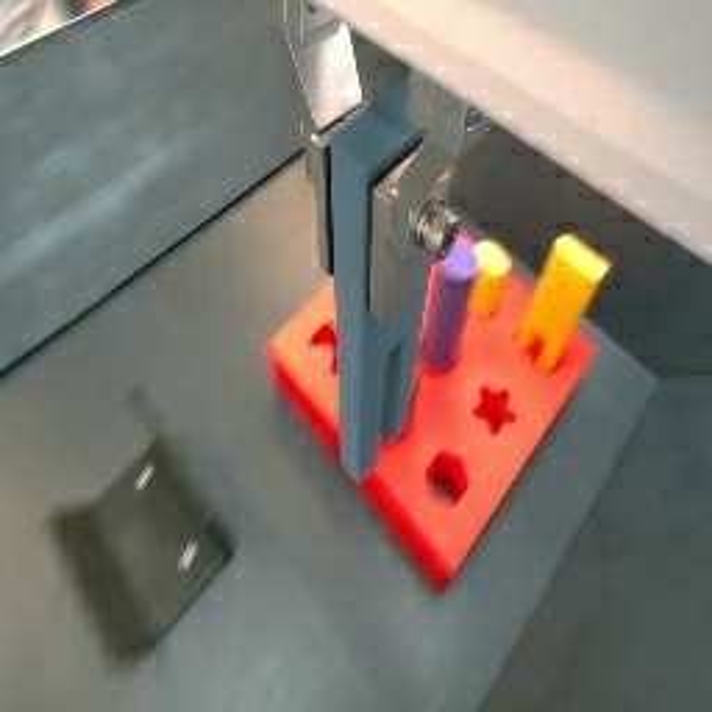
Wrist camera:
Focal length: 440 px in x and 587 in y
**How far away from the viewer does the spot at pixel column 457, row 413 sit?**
~15.4 inches.

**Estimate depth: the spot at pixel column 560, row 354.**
~15.6 inches.

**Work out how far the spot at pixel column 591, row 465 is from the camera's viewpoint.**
~16.7 inches.

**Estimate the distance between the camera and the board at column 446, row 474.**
~15.6 inches.

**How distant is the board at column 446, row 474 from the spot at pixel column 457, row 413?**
~1.7 inches.

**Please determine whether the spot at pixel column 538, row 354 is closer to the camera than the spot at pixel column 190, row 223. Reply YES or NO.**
YES.

